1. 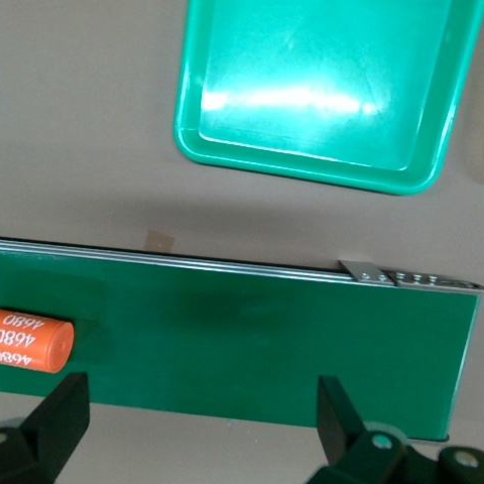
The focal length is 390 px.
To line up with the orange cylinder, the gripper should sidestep left.
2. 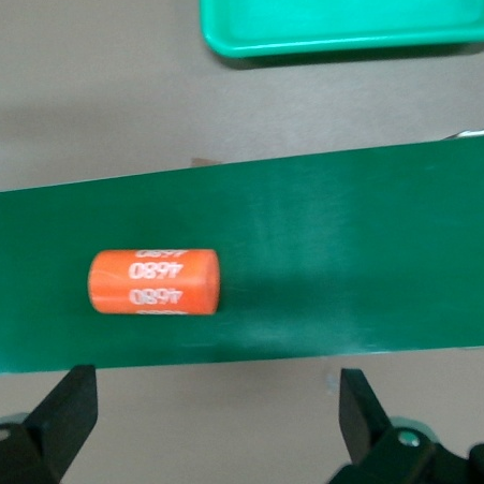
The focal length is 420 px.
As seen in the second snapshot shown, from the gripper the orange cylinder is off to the left.
